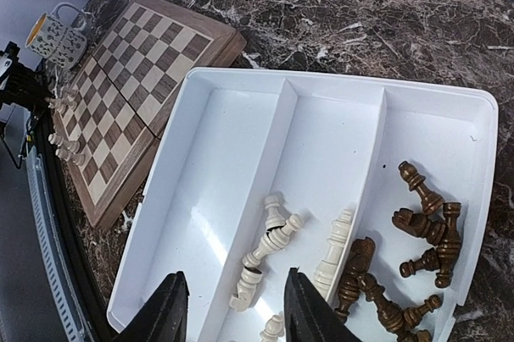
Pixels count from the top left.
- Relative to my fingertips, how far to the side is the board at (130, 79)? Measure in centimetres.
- 14.0 centimetres to the left
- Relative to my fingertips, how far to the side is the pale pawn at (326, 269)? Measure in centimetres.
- 6.3 centimetres to the right
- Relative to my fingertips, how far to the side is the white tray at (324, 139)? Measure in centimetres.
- 7.2 centimetres to the right
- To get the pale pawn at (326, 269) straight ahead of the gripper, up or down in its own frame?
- down
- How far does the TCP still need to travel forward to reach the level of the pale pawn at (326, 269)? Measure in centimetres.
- 6.3 centimetres
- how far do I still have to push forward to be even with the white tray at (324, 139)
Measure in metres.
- 0.145 metres
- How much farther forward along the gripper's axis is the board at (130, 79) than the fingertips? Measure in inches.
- 11.8 inches
